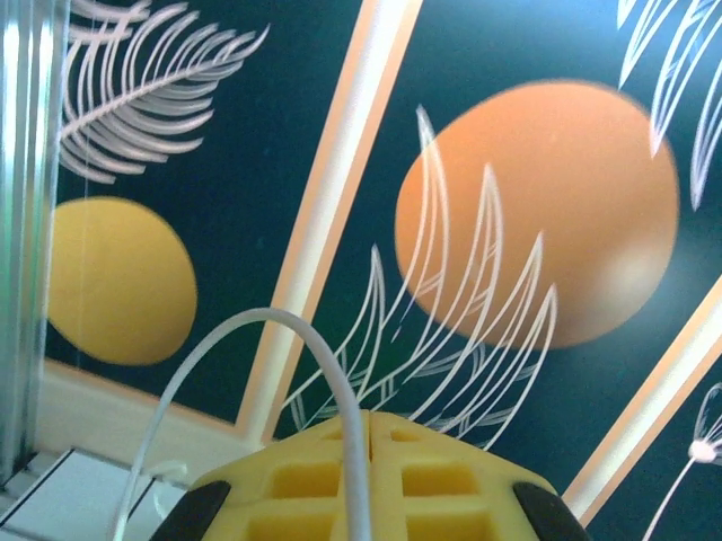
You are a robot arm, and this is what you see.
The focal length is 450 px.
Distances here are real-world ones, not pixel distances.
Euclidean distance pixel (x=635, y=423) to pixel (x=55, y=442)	24.8 inches
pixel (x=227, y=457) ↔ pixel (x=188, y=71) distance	15.5 inches
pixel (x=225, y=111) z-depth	14.3 inches
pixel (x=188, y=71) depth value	13.9 inches
